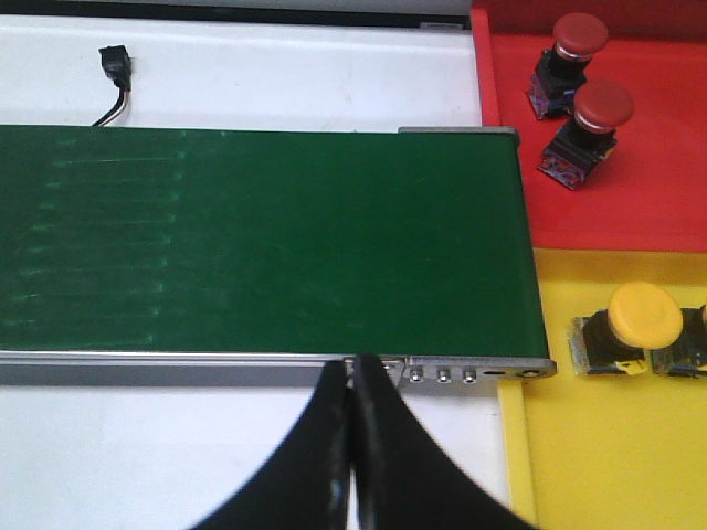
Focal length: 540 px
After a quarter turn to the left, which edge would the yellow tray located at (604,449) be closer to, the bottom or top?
Top
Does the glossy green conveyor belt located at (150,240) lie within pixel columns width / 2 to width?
No
